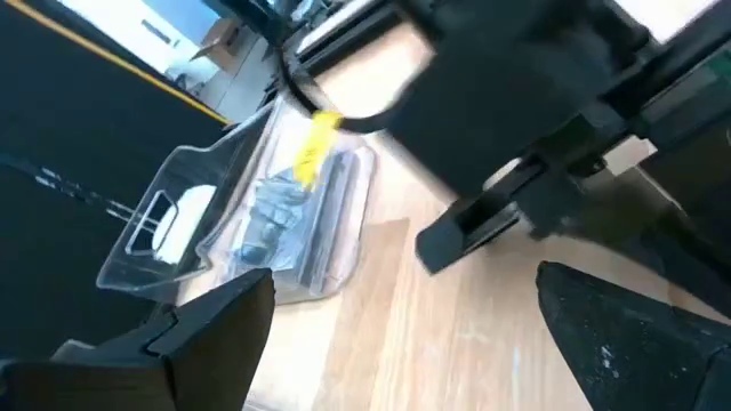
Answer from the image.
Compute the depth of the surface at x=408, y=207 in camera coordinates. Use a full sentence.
Looking through the camera, the surface at x=408, y=207 is about 276 mm away.
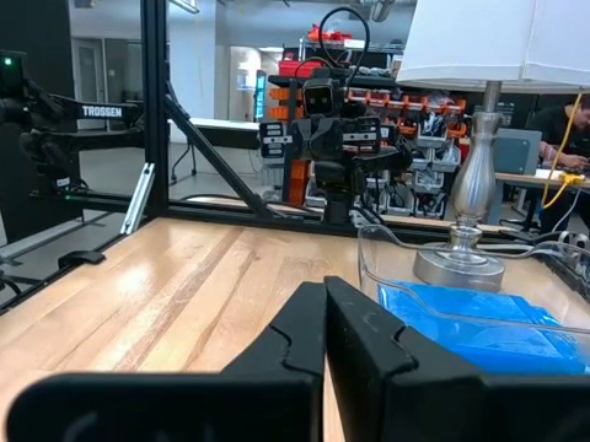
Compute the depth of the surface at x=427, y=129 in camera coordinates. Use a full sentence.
Looking through the camera, the surface at x=427, y=129 is about 2075 mm away.
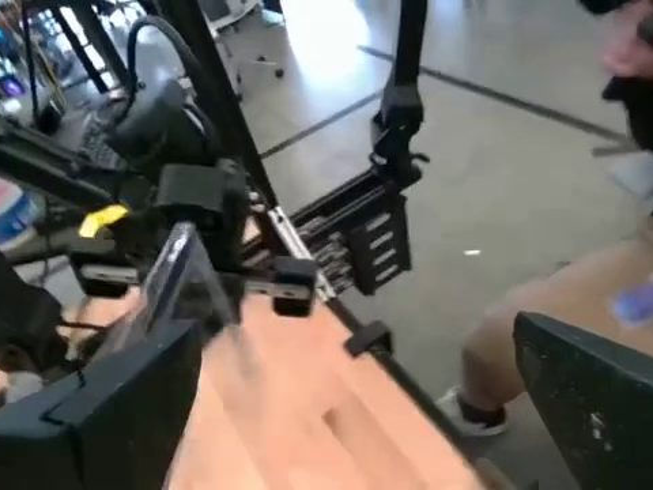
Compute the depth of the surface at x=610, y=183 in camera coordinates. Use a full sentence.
Looking through the camera, the surface at x=610, y=183 is about 1801 mm away.
